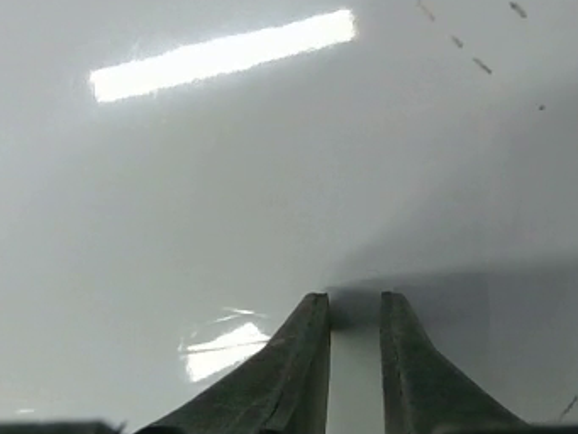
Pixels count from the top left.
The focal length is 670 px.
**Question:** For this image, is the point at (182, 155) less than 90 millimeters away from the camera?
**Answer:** No

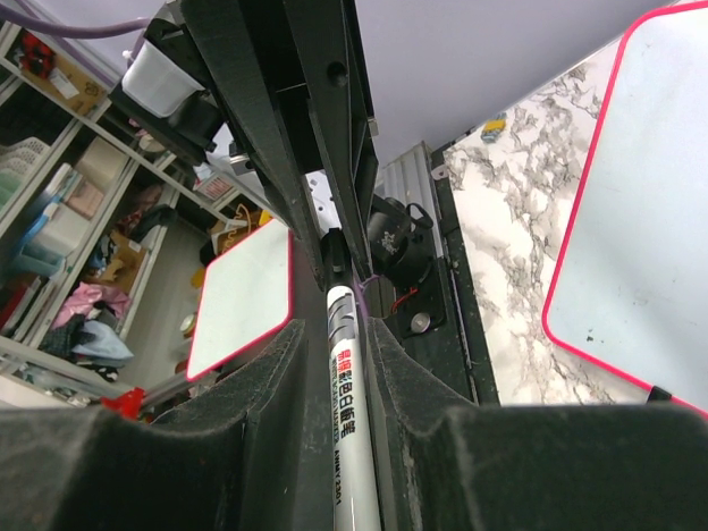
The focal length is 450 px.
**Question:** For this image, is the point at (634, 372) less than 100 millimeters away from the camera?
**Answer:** No

